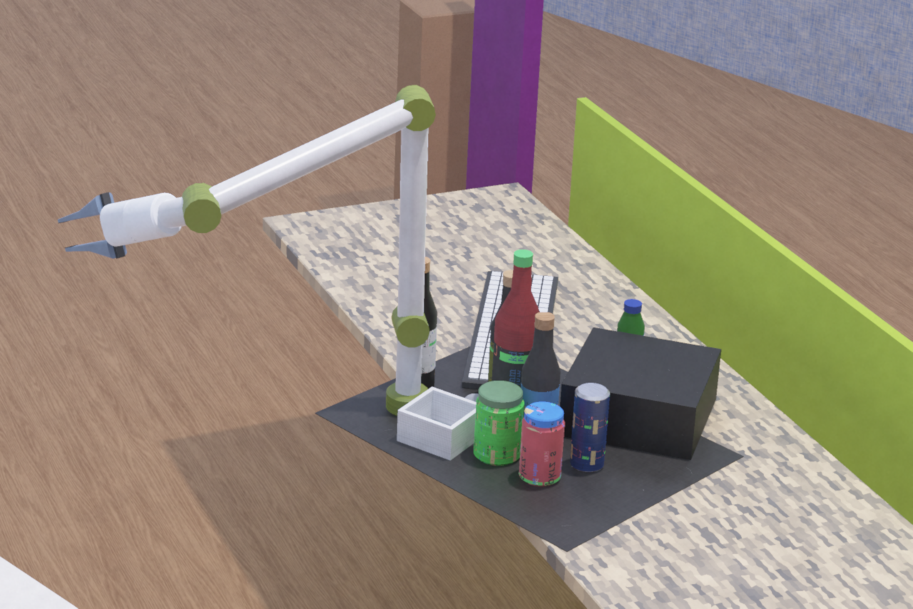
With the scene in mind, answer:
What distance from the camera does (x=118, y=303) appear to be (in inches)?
206.51

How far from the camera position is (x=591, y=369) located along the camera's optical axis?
3.469 m

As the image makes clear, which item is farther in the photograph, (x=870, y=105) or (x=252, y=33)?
(x=252, y=33)

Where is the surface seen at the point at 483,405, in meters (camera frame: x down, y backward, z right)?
(0.155, -3.338, 0.041)

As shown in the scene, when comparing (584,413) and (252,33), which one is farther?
(252,33)

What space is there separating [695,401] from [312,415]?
1.567 m

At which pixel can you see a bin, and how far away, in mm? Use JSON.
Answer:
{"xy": [437, 423], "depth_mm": 3373}

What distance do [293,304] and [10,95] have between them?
5.308 ft

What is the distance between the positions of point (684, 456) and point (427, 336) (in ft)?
1.461

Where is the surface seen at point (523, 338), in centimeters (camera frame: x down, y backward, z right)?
(5.3, -338.5, 10.4)

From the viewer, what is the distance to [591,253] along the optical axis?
409.7cm

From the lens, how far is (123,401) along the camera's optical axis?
481.0cm

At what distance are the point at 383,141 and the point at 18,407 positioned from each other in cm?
179.8

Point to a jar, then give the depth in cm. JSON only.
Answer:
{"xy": [541, 444], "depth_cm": 328.2}

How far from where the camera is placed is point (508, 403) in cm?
332.3

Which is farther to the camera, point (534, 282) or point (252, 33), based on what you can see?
point (252, 33)

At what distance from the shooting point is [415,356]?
3.462 m

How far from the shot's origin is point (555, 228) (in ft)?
13.758

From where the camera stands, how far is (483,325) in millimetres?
3766
